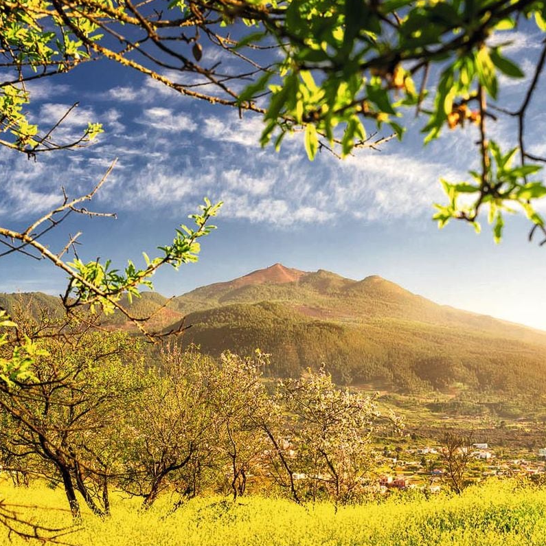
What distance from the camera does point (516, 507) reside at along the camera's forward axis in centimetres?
1520

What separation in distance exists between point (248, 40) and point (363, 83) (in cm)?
31

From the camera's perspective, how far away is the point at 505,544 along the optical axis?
36.7 ft

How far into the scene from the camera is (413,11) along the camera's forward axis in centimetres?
96

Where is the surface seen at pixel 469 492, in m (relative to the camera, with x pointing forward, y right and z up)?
(19.48, 9.08, -10.14)

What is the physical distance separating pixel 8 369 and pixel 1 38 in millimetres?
2794

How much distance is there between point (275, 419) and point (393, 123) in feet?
88.4

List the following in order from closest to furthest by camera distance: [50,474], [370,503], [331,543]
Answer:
[331,543] → [50,474] → [370,503]

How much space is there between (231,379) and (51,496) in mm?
11872

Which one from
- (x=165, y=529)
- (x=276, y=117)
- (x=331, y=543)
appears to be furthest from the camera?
(x=165, y=529)

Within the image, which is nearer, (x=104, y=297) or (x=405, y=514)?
(x=104, y=297)

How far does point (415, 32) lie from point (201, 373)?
25377mm

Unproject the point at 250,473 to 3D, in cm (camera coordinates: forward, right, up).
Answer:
(3079, -154, -1413)

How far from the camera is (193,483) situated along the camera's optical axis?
24.4m

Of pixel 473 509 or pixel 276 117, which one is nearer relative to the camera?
pixel 276 117

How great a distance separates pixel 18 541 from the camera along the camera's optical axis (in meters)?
14.7

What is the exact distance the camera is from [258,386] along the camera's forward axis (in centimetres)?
2678

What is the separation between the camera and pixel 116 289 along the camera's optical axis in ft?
12.9

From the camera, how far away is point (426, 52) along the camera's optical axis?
38.1 inches

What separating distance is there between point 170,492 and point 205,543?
49.9 feet

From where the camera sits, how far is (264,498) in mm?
24988

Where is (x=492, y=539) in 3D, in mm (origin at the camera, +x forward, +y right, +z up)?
(11673, 6105, -7419)
